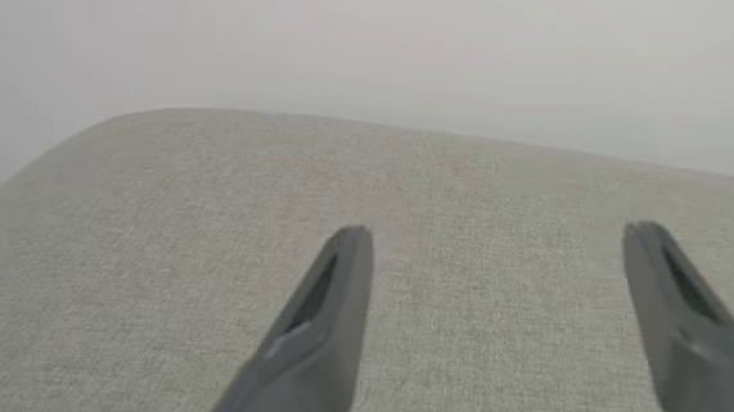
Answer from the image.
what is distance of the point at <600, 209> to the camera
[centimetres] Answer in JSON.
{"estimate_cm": 36.9}
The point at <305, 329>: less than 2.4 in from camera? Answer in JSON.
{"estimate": false}
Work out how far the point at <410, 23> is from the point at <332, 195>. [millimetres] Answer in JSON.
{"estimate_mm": 249}
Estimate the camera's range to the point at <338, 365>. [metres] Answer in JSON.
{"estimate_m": 0.087}
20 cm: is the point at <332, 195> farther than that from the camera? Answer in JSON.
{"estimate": true}
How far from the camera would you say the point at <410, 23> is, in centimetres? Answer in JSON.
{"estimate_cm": 56.9}
